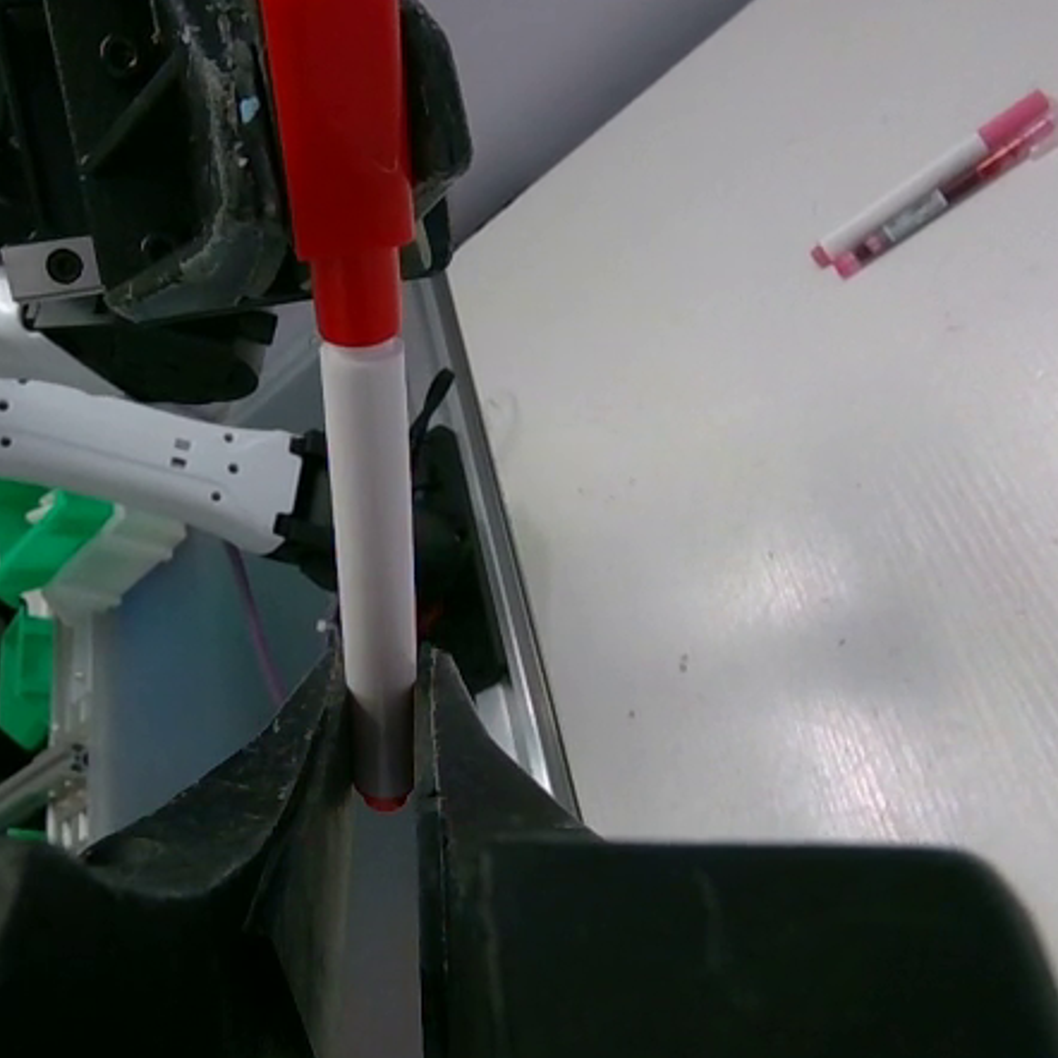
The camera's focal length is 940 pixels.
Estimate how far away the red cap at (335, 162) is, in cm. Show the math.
Actual span: about 1.1 cm
Endpoints: (286, 167), (408, 155)
Span in pixels = sqrt((408 - 286)^2 + (167 - 155)^2) = 123 px
Distance from the camera = focal length * actual span / span in pixels = 940 * 1.1 / 123 = 8.4 cm
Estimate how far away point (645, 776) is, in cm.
50.5
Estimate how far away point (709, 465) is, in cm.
53.1
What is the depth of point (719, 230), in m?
0.57
